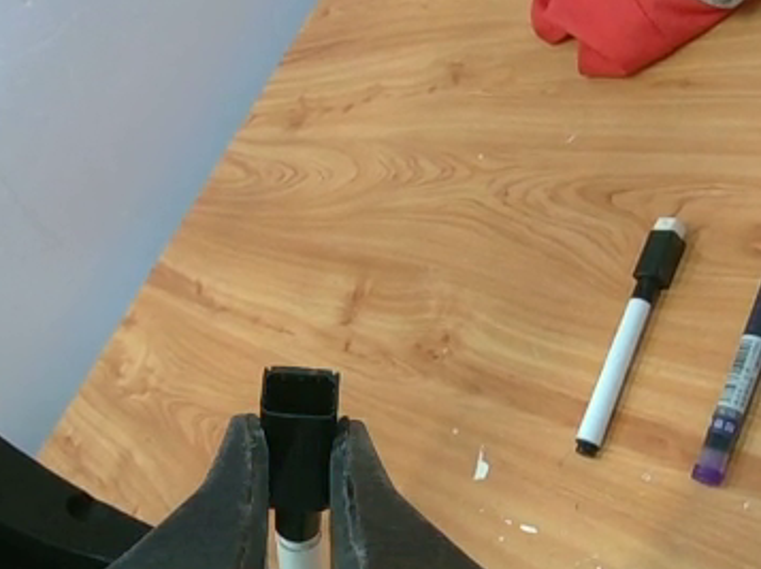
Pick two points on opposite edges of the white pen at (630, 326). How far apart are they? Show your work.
Physical span ~ 11.0 cm
Edge pixels: (579, 450), (676, 218)
Span in pixels = sqrt((676 - 579)**2 + (450 - 218)**2) = 251 px
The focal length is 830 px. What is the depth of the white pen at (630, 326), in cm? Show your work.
Depth = focal length * physical span / span in pixels = 830 * 11.0 / 251 = 36.4 cm
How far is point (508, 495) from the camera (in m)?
0.363
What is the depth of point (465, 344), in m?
0.431
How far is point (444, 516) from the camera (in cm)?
38.3
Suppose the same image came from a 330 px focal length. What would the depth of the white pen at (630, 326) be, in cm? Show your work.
Depth = focal length * physical span / span in pixels = 330 * 11.0 / 251 = 14.5 cm
